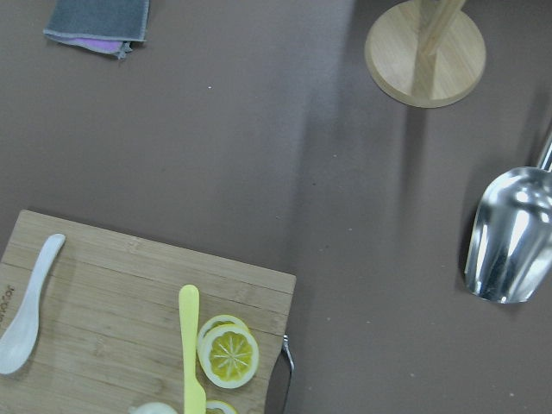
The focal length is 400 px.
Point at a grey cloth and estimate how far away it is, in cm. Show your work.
Position in the image: (102, 26)
Endpoints: (45, 28), (145, 28)
Apparent size = 145 − 45 = 100 px
Actual size ≈ 13.4 cm
Depth = focal length × actual size / apparent size = 400 × 13.4 / 100 = 53.6 cm
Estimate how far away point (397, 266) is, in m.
0.45
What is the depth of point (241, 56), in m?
0.52
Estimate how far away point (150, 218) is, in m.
0.47
